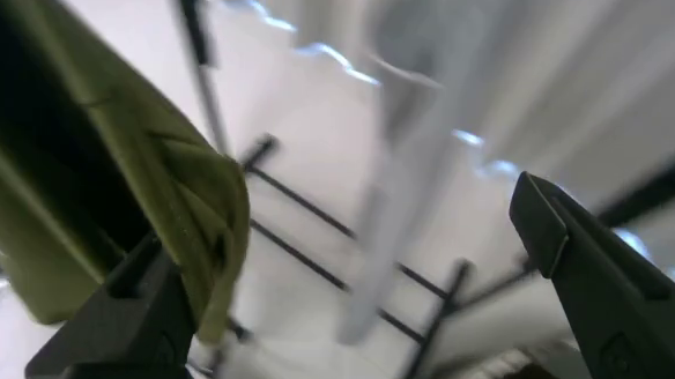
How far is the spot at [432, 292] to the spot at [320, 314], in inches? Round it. around 13 in
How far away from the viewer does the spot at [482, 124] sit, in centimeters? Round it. around 125 cm
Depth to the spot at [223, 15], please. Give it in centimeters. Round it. around 154 cm
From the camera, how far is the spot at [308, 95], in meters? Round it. around 1.37 m
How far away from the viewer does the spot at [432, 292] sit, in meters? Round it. around 1.04 m
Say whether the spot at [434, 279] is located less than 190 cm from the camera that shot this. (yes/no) yes
